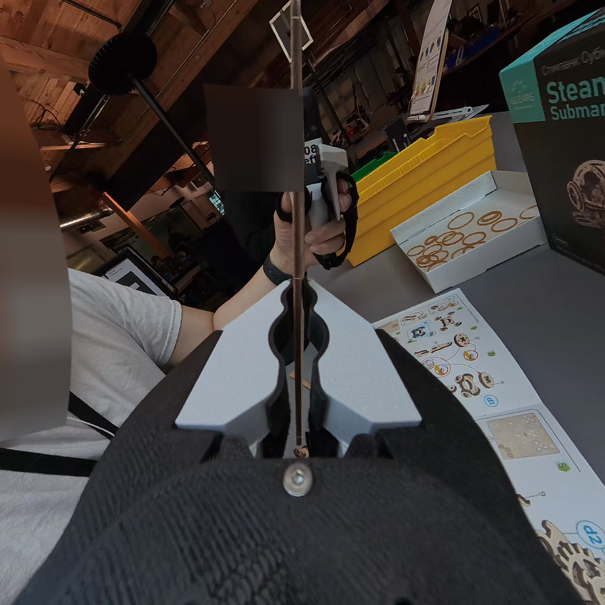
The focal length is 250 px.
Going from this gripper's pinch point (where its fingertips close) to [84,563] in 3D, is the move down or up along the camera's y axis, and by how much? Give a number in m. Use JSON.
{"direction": "down", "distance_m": 0.055}

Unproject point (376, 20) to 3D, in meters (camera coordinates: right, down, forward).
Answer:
(1.422, -5.406, 4.863)

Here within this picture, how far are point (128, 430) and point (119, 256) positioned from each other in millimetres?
1014

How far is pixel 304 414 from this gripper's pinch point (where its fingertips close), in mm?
198

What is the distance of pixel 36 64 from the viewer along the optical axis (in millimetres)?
2611

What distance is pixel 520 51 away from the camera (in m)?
2.896

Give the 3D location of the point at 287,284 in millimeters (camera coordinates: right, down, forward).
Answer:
(-7, -9, 127)

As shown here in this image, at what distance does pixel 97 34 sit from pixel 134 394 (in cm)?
483.0

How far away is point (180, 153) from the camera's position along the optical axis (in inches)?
194.33

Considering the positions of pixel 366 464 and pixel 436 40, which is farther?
pixel 436 40

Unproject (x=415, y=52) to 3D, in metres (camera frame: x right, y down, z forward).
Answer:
(2.202, -4.894, 4.962)

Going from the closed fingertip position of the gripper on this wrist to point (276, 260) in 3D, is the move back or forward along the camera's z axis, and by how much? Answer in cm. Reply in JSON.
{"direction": "forward", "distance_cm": 19.6}

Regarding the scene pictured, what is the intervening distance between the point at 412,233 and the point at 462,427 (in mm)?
443

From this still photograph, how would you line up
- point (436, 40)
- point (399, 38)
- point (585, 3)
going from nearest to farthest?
point (436, 40) → point (585, 3) → point (399, 38)

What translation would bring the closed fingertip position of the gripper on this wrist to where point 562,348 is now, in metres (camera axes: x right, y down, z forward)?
(0.191, 0.047, 0.032)

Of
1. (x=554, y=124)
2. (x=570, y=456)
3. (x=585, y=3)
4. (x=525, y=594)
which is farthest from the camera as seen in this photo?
(x=585, y=3)

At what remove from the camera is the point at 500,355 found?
0.192 metres

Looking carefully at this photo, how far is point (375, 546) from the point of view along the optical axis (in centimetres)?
4.2

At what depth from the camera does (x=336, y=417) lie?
69 millimetres

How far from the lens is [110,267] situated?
0.848 meters

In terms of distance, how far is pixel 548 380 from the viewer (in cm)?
17.6

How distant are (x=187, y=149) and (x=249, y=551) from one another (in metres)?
1.944

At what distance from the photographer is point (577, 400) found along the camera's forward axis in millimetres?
159

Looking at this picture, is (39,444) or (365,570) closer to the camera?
(365,570)

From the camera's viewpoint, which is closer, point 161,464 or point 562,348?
point 161,464

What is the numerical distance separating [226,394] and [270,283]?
30.5 centimetres

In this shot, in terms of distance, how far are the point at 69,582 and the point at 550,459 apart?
0.694ft
